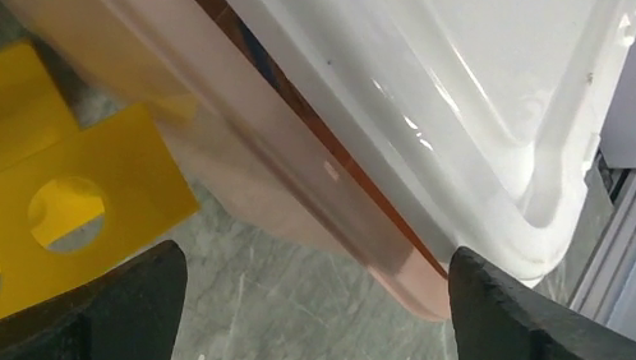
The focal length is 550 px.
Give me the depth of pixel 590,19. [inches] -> 8.1 inches
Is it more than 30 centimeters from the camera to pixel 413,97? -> no
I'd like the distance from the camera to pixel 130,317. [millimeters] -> 106 millimeters
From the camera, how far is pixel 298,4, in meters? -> 0.115 meters
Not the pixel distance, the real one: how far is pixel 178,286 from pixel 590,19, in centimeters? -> 17.7 centimeters
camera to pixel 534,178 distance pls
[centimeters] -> 17.7 centimeters
